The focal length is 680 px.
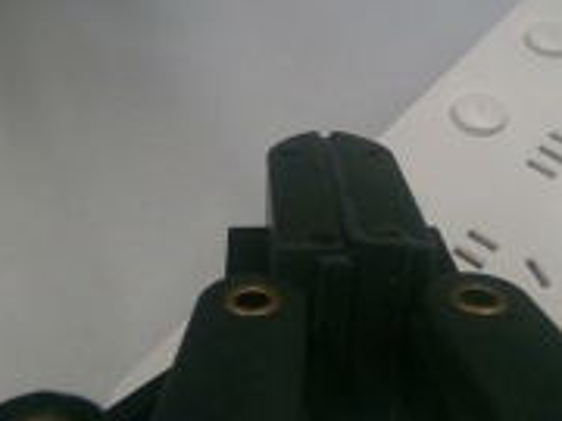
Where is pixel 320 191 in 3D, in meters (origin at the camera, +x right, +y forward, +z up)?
(0.005, 0.084, 0.002)

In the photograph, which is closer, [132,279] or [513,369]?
[513,369]

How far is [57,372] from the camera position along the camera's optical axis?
18.4cm

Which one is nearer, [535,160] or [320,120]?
[535,160]

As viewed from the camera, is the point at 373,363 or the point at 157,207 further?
the point at 157,207

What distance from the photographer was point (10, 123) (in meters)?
0.24

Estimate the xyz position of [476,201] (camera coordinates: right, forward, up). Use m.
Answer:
(0.050, 0.177, 0.003)

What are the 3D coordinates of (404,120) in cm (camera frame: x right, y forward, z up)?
(3.5, 19.5, 2.6)

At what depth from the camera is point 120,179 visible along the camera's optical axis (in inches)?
8.77

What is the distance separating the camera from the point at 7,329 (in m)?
0.19

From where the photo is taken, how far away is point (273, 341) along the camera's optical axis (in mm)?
62

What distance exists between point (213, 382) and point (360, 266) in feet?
0.07

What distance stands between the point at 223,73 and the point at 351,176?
177 millimetres

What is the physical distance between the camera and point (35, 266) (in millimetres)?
204

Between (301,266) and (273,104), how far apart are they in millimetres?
176

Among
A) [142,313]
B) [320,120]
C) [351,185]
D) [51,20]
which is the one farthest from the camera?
[51,20]

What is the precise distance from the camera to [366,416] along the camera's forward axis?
0.08 metres

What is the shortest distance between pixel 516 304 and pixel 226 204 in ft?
0.51

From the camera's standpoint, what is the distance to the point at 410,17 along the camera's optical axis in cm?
27.2

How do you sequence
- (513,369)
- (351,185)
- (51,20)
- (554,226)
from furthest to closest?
(51,20) > (554,226) > (351,185) > (513,369)

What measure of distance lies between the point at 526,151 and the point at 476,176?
1.7 centimetres

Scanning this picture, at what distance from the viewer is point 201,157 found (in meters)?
0.23
